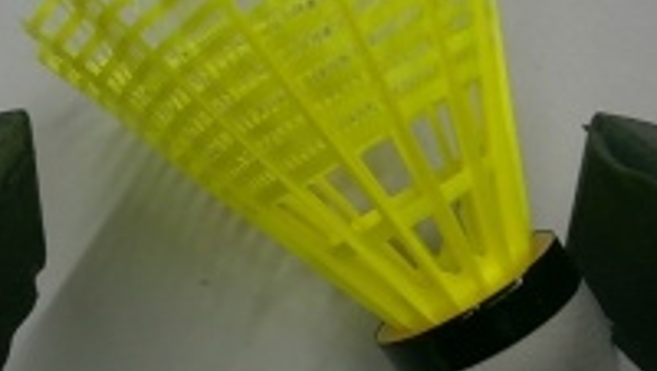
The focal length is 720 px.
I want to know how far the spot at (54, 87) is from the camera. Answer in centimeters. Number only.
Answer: 11.6
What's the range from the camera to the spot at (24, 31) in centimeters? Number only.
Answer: 12.0
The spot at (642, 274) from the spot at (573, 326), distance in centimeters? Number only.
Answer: 1.0
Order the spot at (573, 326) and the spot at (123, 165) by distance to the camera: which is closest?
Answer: spot at (573, 326)
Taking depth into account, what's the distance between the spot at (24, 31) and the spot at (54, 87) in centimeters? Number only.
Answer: 1.3
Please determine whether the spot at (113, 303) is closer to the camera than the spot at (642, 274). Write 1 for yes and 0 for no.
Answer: 0
